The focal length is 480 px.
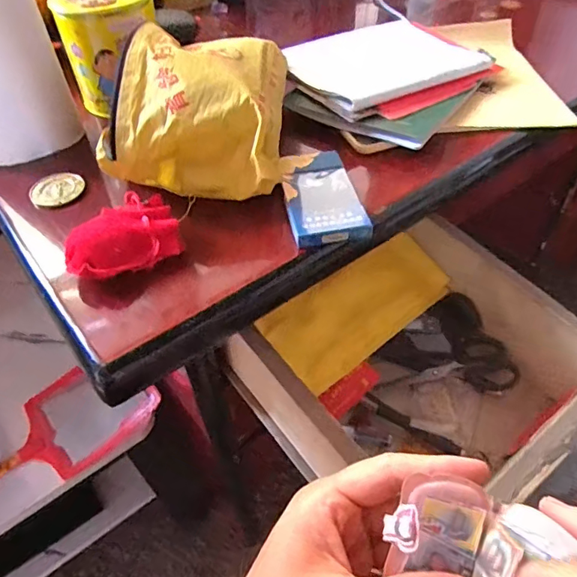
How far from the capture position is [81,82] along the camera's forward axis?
0.47 m

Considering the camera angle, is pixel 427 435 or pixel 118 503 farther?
pixel 118 503

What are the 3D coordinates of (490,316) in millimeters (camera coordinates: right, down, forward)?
(213, 29, 505)

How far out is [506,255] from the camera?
1.11 m

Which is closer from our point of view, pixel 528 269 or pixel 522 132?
pixel 522 132

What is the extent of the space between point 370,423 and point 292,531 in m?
0.22

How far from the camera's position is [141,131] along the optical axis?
1.107 feet

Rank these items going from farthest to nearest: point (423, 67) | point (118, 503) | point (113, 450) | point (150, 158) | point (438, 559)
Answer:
point (118, 503) > point (113, 450) > point (423, 67) > point (150, 158) > point (438, 559)

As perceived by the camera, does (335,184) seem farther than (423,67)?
No

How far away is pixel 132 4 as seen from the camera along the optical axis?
425 millimetres

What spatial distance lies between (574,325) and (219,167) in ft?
1.11

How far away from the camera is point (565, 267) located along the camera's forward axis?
4.698 feet

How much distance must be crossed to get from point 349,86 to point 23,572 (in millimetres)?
879

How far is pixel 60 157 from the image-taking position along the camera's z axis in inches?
17.78

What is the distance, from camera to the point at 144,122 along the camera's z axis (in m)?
0.34

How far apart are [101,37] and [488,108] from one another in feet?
1.21

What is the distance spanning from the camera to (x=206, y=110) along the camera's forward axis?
1.108 feet

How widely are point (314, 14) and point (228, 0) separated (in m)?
0.16

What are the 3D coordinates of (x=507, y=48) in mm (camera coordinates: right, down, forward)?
(255, -280, 558)

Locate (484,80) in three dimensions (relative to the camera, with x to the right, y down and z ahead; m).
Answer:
(0.207, -0.219, 0.505)

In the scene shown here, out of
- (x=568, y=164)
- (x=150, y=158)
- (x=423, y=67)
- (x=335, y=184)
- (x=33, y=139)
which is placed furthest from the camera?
(x=568, y=164)

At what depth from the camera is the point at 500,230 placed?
3.571 ft

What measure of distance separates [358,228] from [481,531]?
0.20 m
